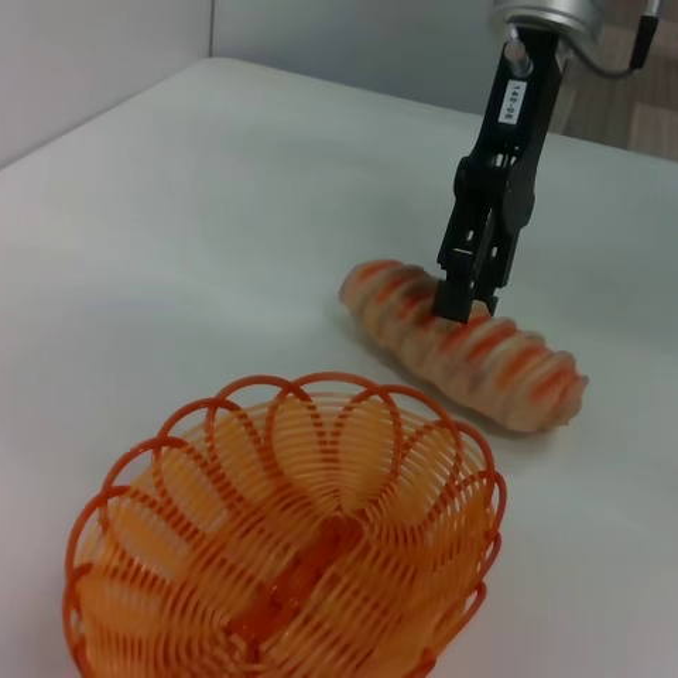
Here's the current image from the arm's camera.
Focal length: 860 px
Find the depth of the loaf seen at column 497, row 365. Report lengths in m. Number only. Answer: 0.42
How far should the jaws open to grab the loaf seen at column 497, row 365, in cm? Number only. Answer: 5
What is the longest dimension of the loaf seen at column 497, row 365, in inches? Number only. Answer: 6
